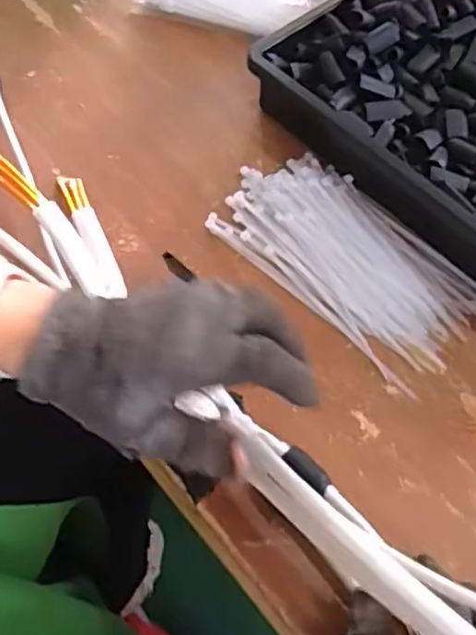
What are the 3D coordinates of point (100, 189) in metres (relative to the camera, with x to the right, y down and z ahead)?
(-0.113, -0.107, 0.487)

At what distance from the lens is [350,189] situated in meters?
0.497

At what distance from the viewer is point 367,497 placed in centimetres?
41.2

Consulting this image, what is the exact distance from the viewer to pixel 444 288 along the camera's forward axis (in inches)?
18.63

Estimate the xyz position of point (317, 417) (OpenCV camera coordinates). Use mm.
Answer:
(51, 61, 431)

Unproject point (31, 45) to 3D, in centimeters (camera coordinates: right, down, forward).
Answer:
(-19.7, -26.0, 54.3)

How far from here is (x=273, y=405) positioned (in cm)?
42.7

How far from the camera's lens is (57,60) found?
54.1 cm

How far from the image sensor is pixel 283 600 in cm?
38.3

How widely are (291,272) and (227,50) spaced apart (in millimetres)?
246

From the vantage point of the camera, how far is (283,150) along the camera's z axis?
0.517 meters

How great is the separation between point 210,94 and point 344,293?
22.6 cm

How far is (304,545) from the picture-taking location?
15.48 inches

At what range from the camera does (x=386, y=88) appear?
484 mm

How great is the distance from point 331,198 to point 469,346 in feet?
0.483

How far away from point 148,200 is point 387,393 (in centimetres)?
22.9
